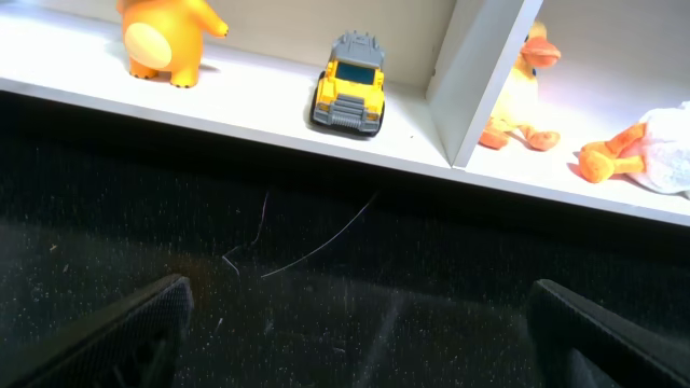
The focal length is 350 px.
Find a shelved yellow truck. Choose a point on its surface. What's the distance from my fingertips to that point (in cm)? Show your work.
Where the fingertips would meet: at (338, 324), depth ≈ 9.6 cm
Shelved yellow truck: at (348, 104), depth ≈ 27.9 cm
Ahead = object depth - fingertip depth = 27.9 - 9.6 = 18.3 cm
Right of the fingertips ≈ 0.9 cm
Down from the fingertips ≈ -10.8 cm
Straight-line distance = √(ahead² + right² + down²) = √(18.3² + 0.9² + (-10.8)²) = 21.3 cm
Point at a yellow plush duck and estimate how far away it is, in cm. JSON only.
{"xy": [515, 108], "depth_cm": 34.4}
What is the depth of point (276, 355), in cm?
23.9
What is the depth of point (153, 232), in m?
0.31
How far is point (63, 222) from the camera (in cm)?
29.5
